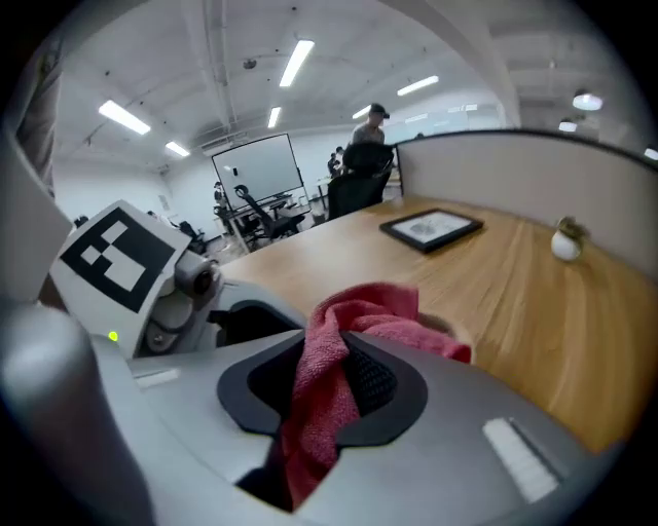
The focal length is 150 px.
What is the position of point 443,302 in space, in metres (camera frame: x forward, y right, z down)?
(0.162, 0.140, 0.054)

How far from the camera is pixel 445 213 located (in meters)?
0.359

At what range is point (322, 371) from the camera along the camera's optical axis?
0.076m

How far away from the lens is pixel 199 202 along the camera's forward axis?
3.605m

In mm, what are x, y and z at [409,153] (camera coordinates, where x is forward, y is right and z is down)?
(530, 332, -434)

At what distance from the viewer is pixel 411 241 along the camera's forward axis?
27.8 cm

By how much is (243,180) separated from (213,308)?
2.500m

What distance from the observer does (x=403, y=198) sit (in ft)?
1.992

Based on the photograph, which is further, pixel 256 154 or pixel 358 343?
pixel 256 154

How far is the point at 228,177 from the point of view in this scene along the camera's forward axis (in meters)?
1.868

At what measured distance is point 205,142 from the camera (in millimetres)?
3063

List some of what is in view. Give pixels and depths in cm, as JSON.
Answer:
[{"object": "cloth", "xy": [340, 348], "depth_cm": 8.4}]

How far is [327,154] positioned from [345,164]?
4795mm

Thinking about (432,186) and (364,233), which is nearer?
(364,233)

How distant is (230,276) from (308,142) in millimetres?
5300

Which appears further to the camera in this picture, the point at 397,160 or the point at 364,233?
the point at 397,160

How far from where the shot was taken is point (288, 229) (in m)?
2.100
